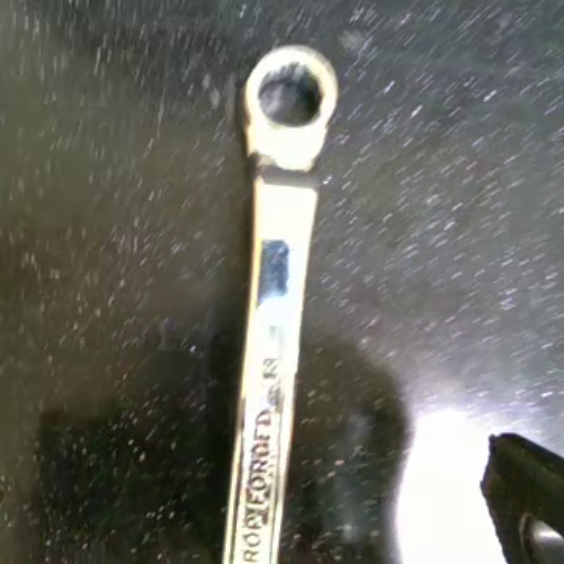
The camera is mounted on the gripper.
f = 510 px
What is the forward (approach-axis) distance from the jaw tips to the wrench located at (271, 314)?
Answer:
3.6 cm.
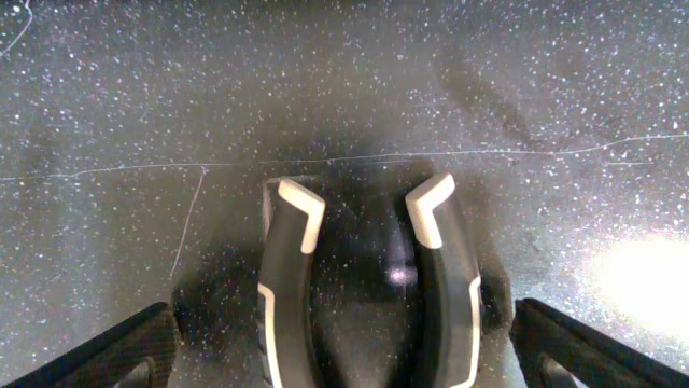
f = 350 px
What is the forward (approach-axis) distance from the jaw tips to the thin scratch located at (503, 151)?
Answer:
2.5 cm.
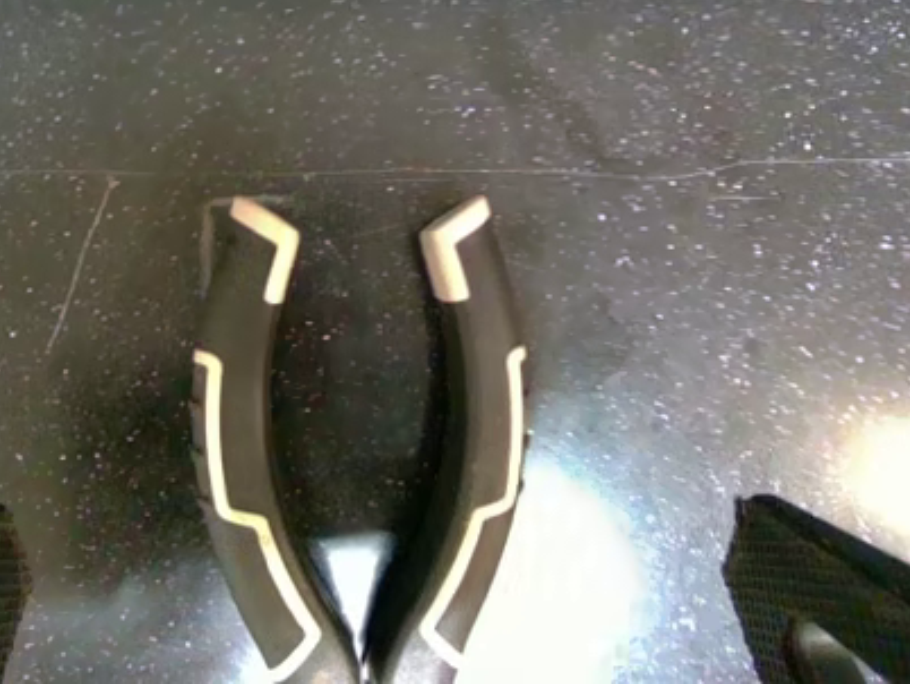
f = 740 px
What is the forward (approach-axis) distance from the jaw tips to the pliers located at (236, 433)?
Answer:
2.2 cm.
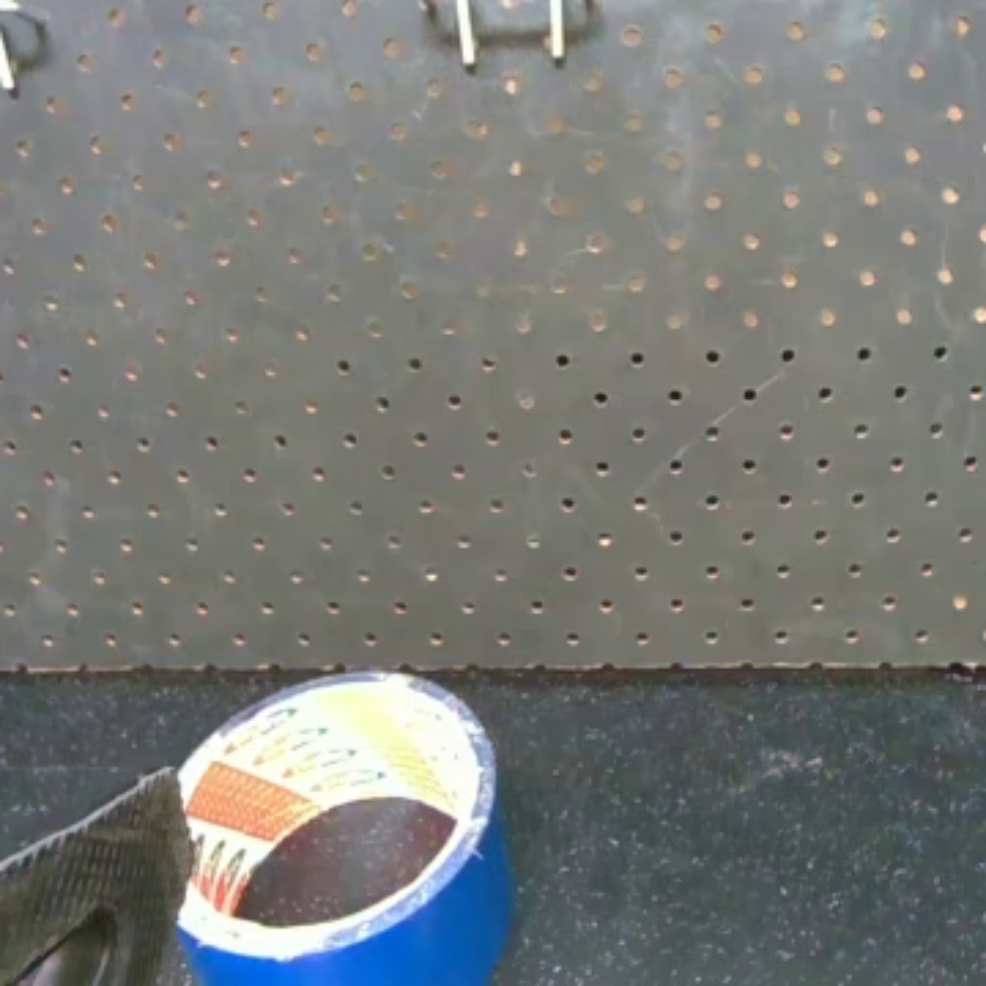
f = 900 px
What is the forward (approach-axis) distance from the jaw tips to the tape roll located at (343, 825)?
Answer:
12.2 cm.
